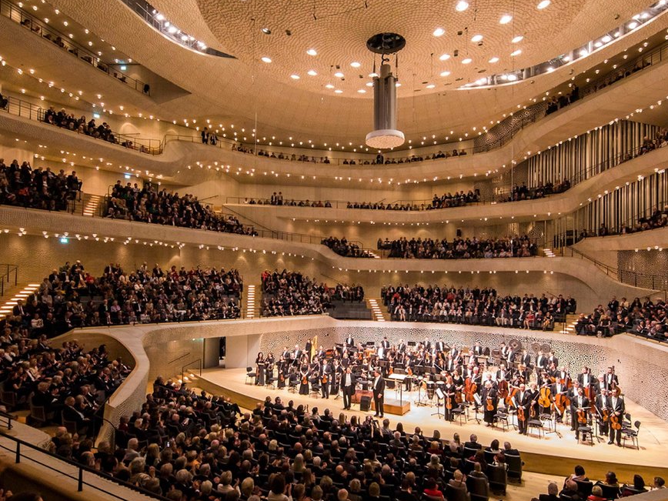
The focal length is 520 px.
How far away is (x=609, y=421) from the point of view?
498 inches

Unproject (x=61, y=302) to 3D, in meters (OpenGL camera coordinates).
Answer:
(-8.45, -1.64, -16.08)

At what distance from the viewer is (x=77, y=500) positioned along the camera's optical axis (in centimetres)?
407

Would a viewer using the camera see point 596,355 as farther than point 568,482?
Yes

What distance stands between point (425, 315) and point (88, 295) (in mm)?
14780

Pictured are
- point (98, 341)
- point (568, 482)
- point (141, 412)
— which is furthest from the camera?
point (98, 341)

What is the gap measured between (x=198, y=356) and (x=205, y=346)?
71 centimetres

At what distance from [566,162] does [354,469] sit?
2433 centimetres

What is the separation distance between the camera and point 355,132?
31923 millimetres

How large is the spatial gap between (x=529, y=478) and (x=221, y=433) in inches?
260

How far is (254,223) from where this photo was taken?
3078 cm

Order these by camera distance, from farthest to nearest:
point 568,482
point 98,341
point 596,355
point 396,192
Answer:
1. point 396,192
2. point 596,355
3. point 98,341
4. point 568,482

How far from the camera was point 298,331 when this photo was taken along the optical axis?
24.7 m

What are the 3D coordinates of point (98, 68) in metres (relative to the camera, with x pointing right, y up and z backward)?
(-9.99, 7.68, -22.50)

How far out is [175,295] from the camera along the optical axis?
20.4m

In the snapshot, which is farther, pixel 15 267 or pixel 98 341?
pixel 15 267

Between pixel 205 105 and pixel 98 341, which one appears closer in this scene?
pixel 98 341

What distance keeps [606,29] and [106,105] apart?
21.5 meters

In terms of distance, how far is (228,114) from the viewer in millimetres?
28338

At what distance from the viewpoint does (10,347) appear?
38.5ft

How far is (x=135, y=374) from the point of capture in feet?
42.2

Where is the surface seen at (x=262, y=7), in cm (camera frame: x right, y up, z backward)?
(-155, 527, -1162)

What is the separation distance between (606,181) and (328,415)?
17520 millimetres
